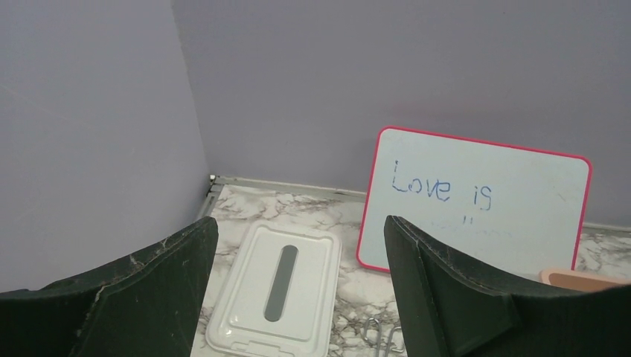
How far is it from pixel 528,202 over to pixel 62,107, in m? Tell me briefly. A straight line from pixel 528,202 to pixel 62,107 would be 0.776 meters long.
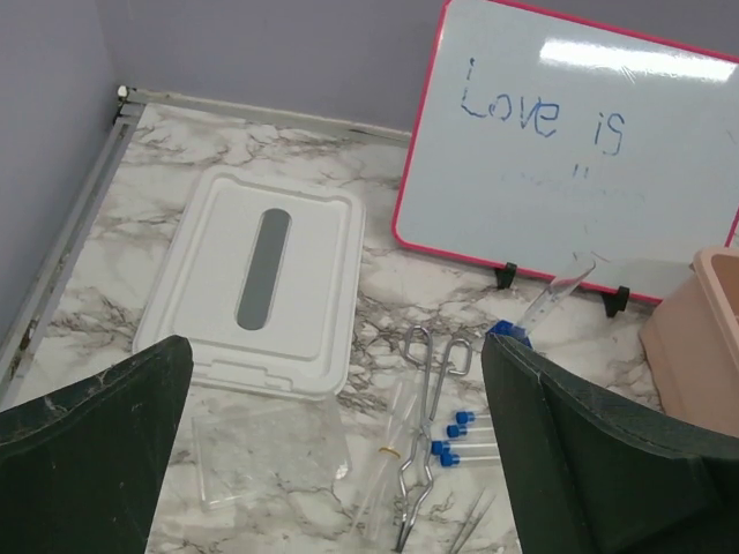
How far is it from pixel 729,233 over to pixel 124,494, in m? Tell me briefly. A straight line from pixel 729,233 to pixel 124,494 would be 0.725 meters long.
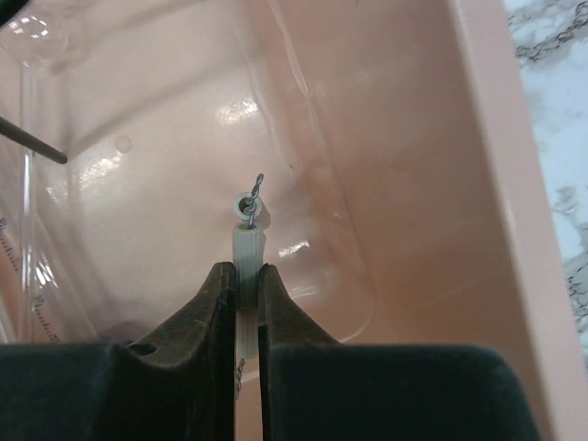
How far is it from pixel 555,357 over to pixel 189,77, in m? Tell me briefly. A straight line from pixel 555,357 to pixel 189,77 would be 0.188 meters long.
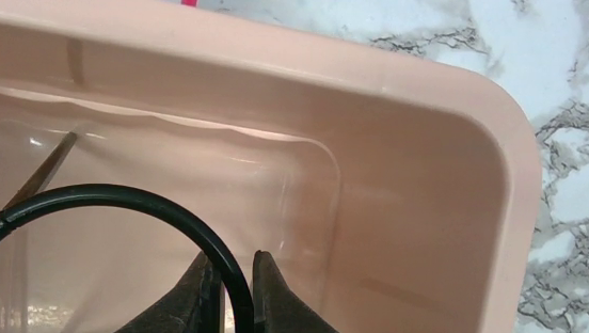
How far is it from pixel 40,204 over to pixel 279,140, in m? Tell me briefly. A straight line from pixel 40,204 to pixel 279,140 would be 0.133 meters long.
